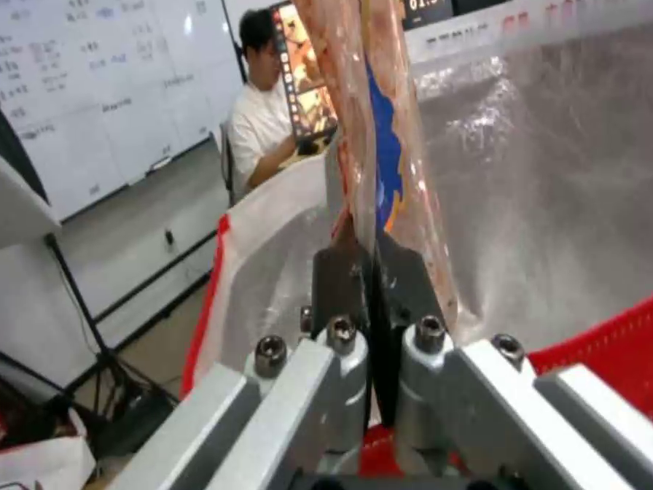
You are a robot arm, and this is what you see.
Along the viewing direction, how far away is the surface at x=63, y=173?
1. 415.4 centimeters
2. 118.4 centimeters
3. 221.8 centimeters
3. 221.8 centimeters
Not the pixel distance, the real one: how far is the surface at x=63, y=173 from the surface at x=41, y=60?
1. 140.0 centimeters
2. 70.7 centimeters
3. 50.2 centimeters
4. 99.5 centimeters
3. 50.2 centimeters
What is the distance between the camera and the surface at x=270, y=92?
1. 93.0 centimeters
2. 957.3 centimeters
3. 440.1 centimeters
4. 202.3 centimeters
4. 202.3 centimeters
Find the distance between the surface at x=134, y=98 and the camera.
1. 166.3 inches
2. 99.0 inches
2. 99.0 inches
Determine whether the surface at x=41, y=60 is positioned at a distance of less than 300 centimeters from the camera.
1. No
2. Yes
2. Yes
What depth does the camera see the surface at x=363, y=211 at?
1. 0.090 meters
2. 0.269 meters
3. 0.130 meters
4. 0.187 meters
3. 0.130 meters
